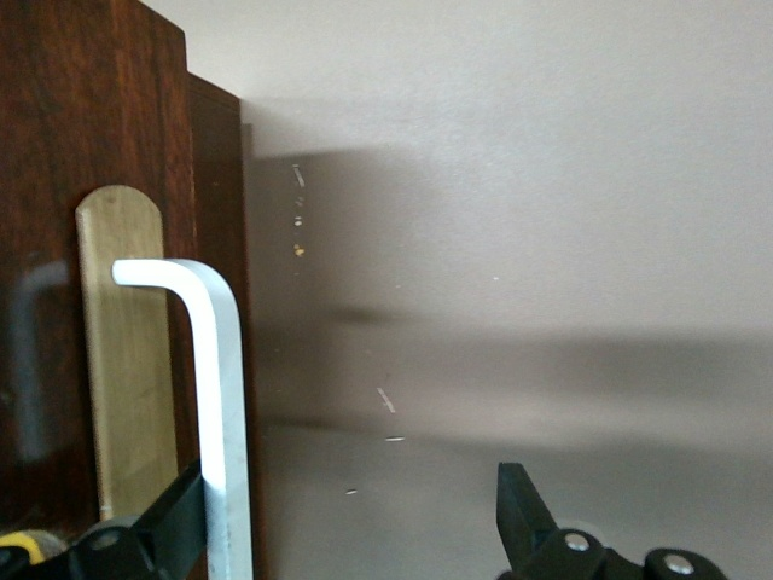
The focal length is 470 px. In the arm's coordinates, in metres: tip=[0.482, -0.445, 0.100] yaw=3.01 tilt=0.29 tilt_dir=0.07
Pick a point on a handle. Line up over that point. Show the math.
Handle: pixel (224, 400)
Spot straight below the gripper: (424, 378)
Gap right in the picture ~ -0.026 m
Gap up in the picture ~ 0.038 m, ignoring height (the point only appears below the landing spot because of the viewpoint)
Picture right, in the arm's axes = (cos(yaw), sin(yaw)) = (cos(3.01), sin(3.01)) = (-0.991, 0.131)
Picture up, in the arm's axes = (-sin(yaw), cos(yaw)) = (-0.131, -0.991)
Move = gap right * picture right + gap up * picture up = -0.026 * (-0.991, 0.131) + 0.038 * (-0.131, -0.991) = (0.021, -0.041) m
New position = tip + move = (0.482, -0.445) + (0.021, -0.041) = (0.503, -0.486) m
Distance to move = sqrt(0.021**2 + (-0.041)**2) = 0.046 m
Already lined up (within 0.02 m)? 0.046 >= 0.02, so no
